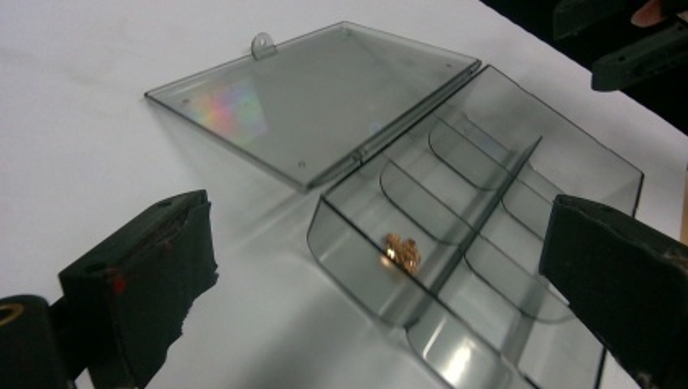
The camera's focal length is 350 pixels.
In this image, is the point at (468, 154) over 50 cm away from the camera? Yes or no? No.
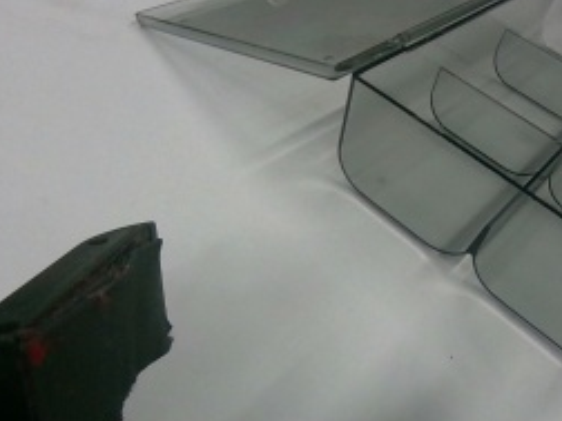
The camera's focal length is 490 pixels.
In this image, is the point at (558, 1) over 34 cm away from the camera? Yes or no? No.
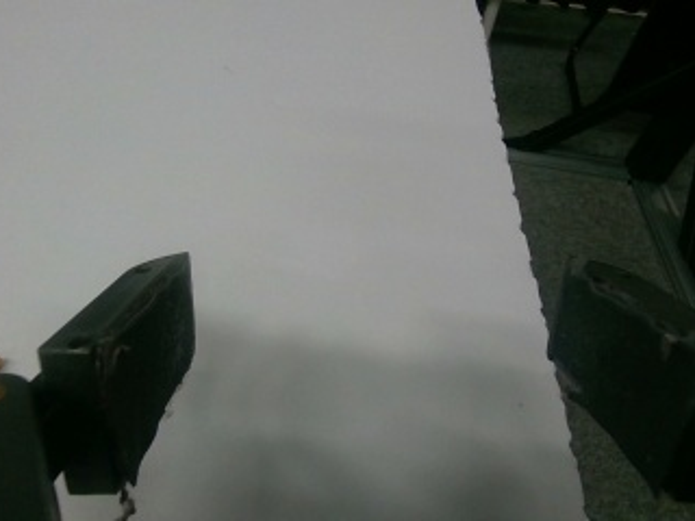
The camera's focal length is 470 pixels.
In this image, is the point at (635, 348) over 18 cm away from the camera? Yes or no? No.
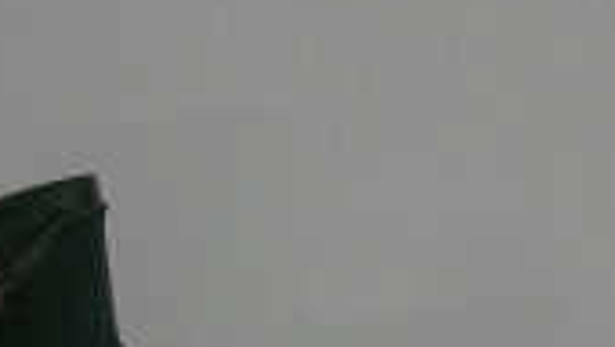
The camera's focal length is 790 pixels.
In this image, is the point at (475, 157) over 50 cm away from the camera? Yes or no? No.
